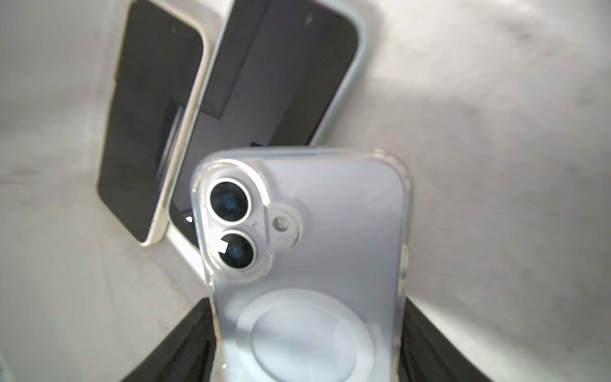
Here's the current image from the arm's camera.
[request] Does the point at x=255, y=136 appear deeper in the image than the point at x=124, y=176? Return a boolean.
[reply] false
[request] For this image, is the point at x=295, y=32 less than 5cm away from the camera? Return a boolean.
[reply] false
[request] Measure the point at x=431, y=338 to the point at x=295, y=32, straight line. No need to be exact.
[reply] approximately 12cm
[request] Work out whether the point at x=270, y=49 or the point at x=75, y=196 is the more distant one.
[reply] the point at x=75, y=196
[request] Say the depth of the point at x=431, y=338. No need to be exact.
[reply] approximately 7cm
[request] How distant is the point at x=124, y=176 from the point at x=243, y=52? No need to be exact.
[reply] approximately 13cm
